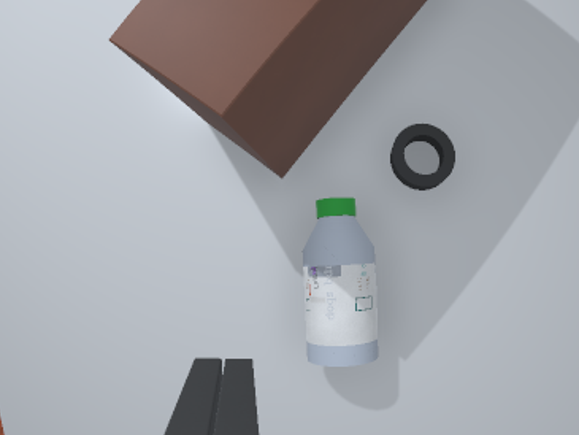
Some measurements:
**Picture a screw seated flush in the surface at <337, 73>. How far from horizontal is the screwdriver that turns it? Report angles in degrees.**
0

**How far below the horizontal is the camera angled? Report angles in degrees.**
80

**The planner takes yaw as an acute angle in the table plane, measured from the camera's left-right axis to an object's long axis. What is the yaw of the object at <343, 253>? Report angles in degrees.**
87

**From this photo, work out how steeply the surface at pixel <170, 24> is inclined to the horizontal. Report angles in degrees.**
0

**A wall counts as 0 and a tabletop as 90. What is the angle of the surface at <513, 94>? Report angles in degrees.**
90

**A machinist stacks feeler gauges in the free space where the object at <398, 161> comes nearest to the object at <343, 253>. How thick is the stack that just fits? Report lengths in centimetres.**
4.1

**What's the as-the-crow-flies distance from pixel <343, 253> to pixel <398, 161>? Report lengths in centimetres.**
9.1

